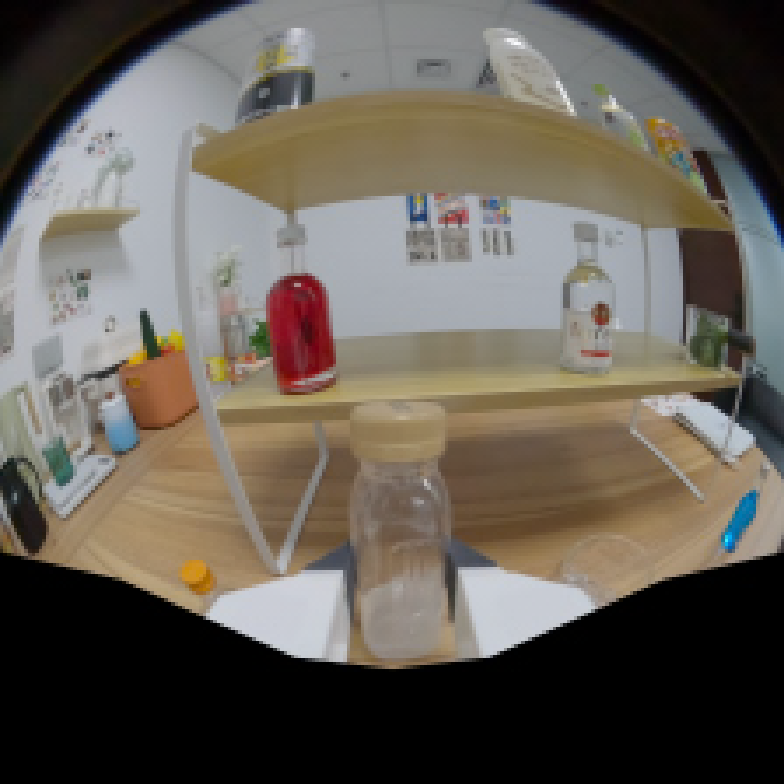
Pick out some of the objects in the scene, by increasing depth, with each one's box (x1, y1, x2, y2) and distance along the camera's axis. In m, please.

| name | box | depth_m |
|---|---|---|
| orange bottle cap | [182, 560, 217, 595] | 0.109 |
| clear glass bowl | [560, 536, 651, 606] | 0.137 |
| red liquor bottle | [266, 220, 336, 396] | 0.165 |
| orange storage box | [119, 350, 200, 430] | 0.496 |

